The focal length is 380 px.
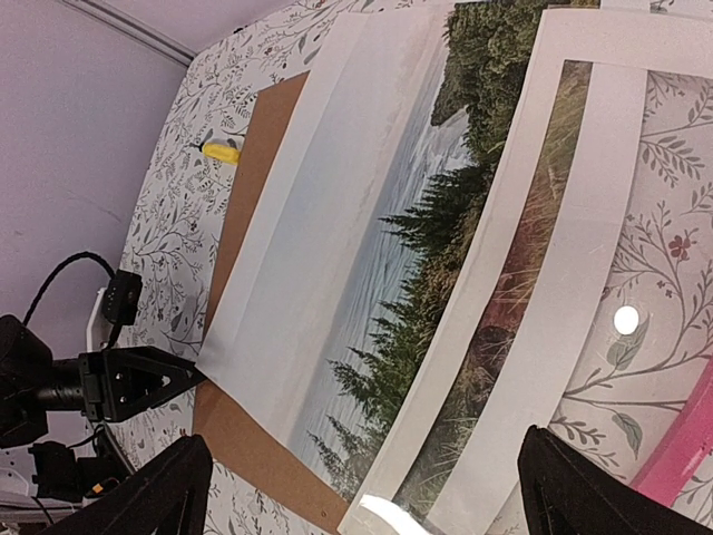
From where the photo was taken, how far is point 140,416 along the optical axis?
0.441 m

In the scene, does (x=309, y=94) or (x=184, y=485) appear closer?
(x=184, y=485)

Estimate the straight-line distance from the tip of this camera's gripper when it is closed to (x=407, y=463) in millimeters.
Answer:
134

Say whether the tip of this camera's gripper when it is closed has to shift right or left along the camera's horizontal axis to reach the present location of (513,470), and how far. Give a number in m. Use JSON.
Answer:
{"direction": "right", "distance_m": 0.080}

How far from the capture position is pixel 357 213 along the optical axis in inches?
10.99

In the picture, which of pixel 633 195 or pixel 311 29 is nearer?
pixel 633 195

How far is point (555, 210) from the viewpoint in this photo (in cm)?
18.9

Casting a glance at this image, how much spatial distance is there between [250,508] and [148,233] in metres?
0.430

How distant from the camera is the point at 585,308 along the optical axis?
167 mm

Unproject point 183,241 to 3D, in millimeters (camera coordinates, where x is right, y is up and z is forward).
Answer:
(-222, 30, 446)

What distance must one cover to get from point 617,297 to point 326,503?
23.4cm

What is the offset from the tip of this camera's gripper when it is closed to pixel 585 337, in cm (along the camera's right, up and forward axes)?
(11.1, 1.7, 7.0)

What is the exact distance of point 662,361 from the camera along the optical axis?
14.5cm

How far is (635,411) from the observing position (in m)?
0.147

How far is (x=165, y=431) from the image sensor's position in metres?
0.395

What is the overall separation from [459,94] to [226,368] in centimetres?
30.7

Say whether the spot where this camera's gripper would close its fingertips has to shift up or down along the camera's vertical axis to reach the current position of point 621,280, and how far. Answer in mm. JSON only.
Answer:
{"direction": "up", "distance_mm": 44}

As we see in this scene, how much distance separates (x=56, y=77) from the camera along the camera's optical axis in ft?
1.569

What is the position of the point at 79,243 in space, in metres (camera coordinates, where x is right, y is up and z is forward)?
(-0.527, 0.041, 0.583)

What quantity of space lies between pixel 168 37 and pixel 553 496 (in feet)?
2.778

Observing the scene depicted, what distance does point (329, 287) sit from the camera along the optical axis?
0.280m

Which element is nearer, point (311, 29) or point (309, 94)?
point (309, 94)

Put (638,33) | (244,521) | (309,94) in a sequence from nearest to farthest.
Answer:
(638,33) < (244,521) < (309,94)

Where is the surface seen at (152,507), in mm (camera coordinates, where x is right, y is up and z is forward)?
(-48, -56, 66)

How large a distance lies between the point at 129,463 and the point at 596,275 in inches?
24.51

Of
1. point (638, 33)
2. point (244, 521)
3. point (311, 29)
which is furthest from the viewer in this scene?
point (311, 29)

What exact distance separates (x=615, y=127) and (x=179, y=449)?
0.246 m
